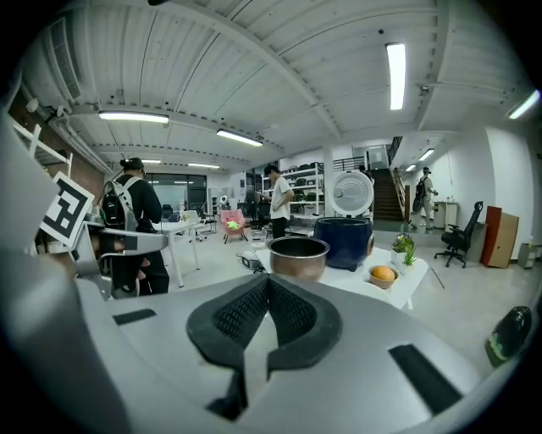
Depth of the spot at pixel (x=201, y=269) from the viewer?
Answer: The depth is 182.1 centimetres.
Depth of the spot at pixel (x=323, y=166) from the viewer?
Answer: The depth is 331.7 centimetres.
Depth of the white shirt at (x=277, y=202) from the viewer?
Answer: The depth is 180.9 centimetres.
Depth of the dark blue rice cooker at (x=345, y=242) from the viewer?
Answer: The depth is 46.7 centimetres.
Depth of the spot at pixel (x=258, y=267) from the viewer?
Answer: The depth is 187.8 centimetres.
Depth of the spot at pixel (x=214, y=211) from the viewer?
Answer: The depth is 552.2 centimetres.
